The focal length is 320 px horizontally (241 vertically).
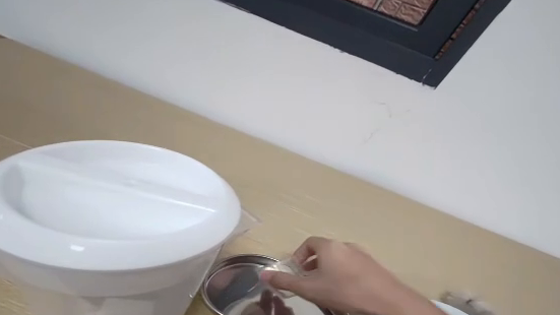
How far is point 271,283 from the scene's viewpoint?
27.2 centimetres

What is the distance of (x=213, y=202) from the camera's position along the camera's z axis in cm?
18.1

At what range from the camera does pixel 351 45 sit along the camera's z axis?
2.252ft

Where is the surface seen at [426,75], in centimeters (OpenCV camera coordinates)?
(27.6, -19.2, 65.1)

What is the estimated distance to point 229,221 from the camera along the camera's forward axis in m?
0.178

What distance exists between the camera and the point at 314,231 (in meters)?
0.483

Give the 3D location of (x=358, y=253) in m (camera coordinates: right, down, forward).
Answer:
(0.071, 0.114, 0.264)

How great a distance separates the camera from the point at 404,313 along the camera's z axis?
7.82 inches

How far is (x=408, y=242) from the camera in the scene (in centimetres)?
53.3

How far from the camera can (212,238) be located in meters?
0.163

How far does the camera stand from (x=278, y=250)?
0.422 metres
